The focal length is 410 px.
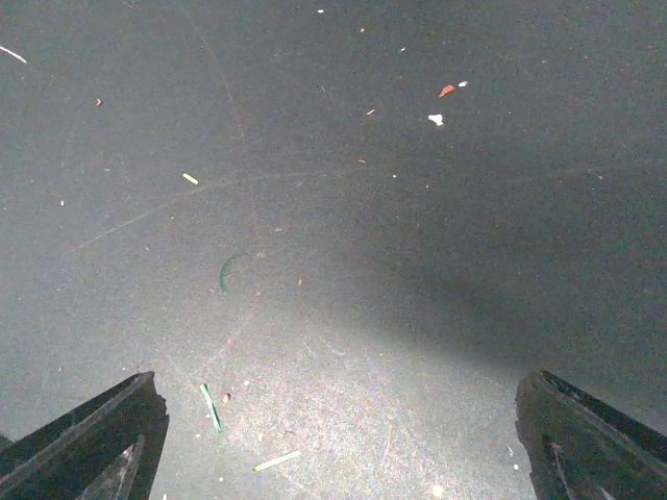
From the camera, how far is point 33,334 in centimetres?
23.3

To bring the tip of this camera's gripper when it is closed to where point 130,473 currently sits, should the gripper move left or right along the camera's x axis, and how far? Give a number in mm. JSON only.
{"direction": "left", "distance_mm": 43}

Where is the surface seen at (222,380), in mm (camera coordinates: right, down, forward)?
(-51, 62, 195)

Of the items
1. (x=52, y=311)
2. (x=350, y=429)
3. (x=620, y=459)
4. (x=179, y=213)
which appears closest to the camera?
(x=620, y=459)

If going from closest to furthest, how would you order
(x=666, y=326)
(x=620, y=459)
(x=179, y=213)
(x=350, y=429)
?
(x=620, y=459)
(x=666, y=326)
(x=350, y=429)
(x=179, y=213)

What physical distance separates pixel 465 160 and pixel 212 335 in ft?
0.464

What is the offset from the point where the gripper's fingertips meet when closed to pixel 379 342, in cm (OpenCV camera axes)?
(1.9, 0.6, 7.9)

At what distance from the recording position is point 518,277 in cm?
16.0

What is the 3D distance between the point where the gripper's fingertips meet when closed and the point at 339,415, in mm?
90

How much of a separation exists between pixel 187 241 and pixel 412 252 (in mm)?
113

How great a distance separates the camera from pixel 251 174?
199mm

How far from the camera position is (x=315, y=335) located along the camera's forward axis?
0.600 ft

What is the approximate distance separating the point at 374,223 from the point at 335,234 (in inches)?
0.73

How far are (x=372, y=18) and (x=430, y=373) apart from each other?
16.1cm

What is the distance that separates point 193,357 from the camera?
0.200m

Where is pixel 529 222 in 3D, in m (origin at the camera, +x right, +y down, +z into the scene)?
(0.079, -0.011, 0.161)

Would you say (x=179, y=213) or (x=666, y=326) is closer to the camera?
(x=666, y=326)

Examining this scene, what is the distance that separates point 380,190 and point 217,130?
9.1 cm

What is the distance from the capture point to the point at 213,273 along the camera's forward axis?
7.92 inches

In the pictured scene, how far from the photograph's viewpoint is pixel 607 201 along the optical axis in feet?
0.503

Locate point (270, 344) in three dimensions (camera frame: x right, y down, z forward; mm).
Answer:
(-27, 43, 189)

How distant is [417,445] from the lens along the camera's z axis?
0.166 meters

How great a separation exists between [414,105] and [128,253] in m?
0.163

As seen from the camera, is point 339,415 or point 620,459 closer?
point 620,459

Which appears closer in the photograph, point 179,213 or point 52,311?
point 179,213

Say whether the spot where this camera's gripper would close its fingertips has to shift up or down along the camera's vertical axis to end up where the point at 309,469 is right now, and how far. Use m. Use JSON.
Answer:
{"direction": "down", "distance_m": 0.063}

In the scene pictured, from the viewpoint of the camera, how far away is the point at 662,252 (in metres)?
0.147
